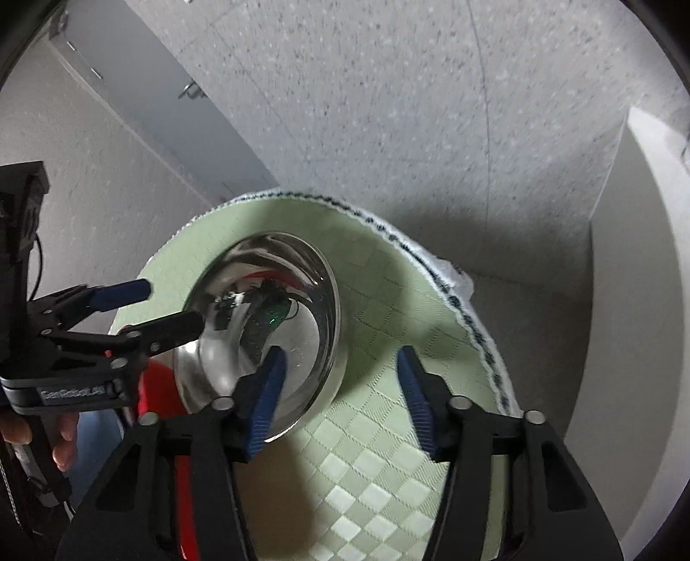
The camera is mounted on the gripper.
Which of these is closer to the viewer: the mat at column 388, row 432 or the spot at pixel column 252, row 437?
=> The spot at pixel column 252, row 437.
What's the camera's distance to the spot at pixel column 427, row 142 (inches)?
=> 23.1 in.
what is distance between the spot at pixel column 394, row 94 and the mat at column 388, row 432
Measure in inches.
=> 25.2 in.
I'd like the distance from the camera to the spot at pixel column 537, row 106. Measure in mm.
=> 332 mm.
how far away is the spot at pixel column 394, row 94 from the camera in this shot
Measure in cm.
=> 49.0 cm.
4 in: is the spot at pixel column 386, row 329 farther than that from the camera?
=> Yes.
